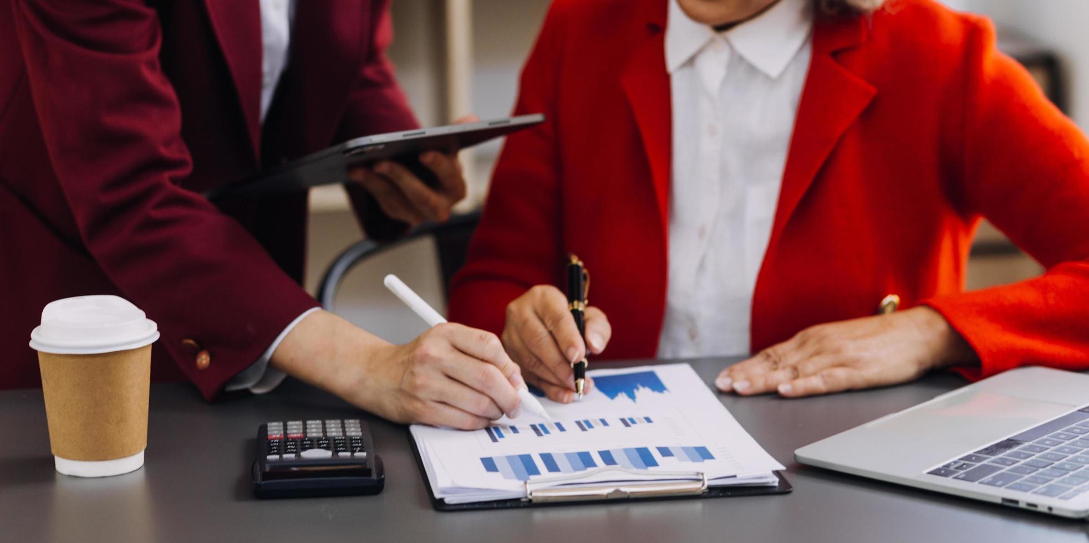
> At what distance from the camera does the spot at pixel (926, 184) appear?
I'd say 4.4 feet.
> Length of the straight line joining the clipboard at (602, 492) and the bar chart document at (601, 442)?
Approximately 0.3 feet.
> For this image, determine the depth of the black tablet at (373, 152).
About 4.0 feet.
